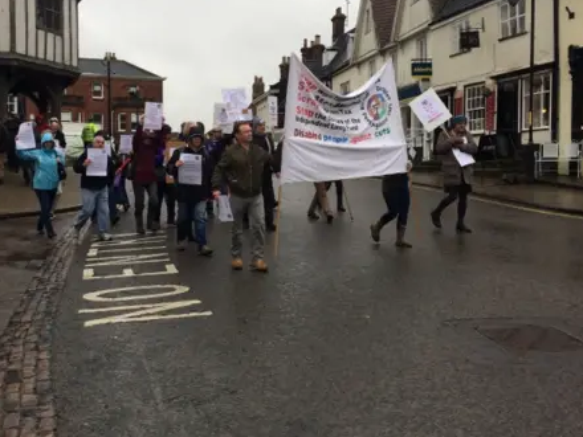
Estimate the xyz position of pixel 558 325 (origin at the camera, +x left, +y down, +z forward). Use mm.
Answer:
(-2190, 873, 6373)

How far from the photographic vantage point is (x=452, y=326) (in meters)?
6.30

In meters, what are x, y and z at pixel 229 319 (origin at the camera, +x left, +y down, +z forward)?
(0.54, 0.88, 6.61)

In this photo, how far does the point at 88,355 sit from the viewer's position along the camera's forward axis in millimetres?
5619

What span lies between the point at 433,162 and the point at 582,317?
23090 millimetres

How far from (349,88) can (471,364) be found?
41085 mm

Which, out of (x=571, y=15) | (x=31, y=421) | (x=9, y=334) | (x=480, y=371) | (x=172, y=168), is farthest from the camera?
(x=571, y=15)

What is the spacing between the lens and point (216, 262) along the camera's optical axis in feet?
31.3

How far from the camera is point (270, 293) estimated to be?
302 inches

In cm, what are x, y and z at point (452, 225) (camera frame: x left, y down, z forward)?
(-271, 12, 1294)

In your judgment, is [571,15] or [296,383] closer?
[296,383]

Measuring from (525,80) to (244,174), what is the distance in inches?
727

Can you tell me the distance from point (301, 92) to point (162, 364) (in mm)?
5873

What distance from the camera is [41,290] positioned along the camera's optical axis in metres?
8.14

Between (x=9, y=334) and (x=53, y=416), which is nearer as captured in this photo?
(x=53, y=416)

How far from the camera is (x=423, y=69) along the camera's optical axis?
31884mm

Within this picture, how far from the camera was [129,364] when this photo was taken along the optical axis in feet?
17.6

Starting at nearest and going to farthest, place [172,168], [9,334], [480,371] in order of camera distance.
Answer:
[480,371]
[9,334]
[172,168]

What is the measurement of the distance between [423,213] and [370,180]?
10.9 meters

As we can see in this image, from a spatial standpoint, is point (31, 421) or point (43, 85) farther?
point (43, 85)

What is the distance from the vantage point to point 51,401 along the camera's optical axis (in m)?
4.64

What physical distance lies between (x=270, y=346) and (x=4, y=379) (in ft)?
6.30

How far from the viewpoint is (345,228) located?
12619 millimetres
